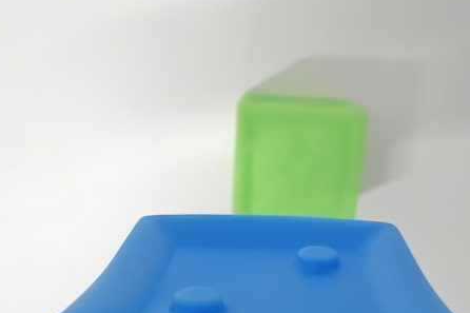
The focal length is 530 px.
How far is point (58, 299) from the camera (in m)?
0.296
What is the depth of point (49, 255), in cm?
28.8
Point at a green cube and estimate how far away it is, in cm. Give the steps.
Pixel: (299, 144)
Edge pixels: (236, 153), (363, 159)
Apparent span = √((363 − 236)² + (159 − 153)²) = 127 px
Real span ≈ 5.3 cm
Distance from the camera = focal length × real span / apparent span = 530 × 5.3 / 127 = 22.1 cm
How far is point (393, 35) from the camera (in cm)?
25.4
